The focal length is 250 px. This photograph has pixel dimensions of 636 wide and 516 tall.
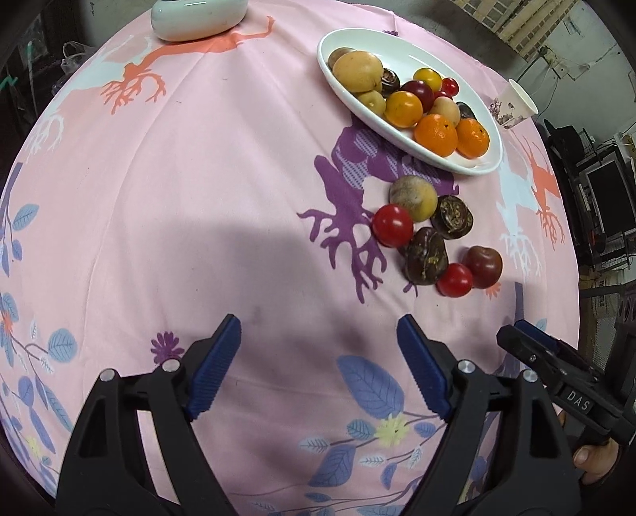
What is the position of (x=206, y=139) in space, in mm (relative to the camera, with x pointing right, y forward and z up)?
(-90, 167, 91)

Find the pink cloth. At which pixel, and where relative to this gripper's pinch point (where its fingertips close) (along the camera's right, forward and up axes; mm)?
[199, 199], offset (-84, 26, 73)

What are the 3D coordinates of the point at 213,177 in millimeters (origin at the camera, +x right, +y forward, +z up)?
(-77, 162, 56)

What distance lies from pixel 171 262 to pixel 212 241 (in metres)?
0.03

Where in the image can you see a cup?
(513, 103)

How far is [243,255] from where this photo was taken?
15.6 cm

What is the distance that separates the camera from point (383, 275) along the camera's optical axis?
176mm

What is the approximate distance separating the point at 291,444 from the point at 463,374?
0.13 metres

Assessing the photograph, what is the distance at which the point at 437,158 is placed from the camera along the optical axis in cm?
17.7

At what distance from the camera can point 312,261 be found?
0.17m

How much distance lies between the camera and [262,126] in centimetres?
18.1

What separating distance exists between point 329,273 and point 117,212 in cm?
16.8

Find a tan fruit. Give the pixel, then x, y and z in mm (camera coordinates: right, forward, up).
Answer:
(413,199), at (73, 172, 41)

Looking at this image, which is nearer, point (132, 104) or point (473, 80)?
point (132, 104)

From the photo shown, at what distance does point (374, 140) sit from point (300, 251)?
13.0 centimetres

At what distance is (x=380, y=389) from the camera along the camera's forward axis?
0.16 meters

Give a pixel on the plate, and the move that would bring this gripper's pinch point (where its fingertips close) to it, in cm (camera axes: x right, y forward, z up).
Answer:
[406,139], offset (7.1, 4.1, 12.6)

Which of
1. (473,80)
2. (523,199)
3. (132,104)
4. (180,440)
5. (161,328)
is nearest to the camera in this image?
(180,440)

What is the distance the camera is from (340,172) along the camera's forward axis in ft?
0.63

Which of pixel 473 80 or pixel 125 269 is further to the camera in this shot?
pixel 473 80

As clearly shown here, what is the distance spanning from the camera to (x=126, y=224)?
0.449ft
